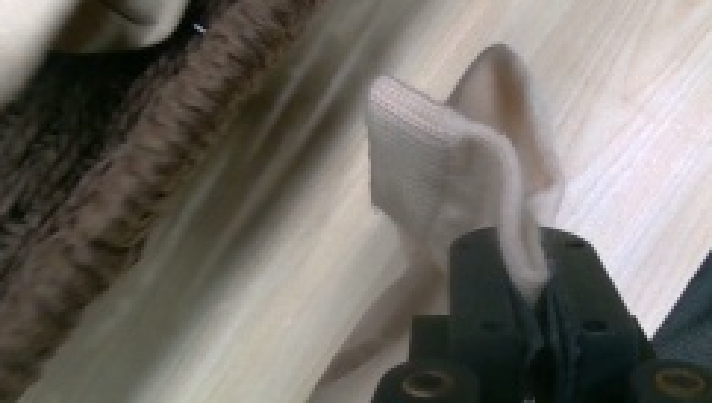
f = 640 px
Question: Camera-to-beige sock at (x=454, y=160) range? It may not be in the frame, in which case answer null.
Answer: roughly 0.118m

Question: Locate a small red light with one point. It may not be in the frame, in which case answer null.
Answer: null

